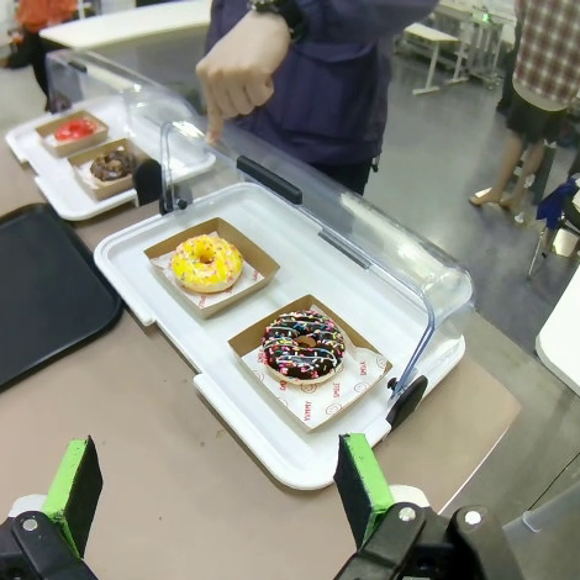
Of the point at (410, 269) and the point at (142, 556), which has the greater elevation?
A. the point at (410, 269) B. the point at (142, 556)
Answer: A
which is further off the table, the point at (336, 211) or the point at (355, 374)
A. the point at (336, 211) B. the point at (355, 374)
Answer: A
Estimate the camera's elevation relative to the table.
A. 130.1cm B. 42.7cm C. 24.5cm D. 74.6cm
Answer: B
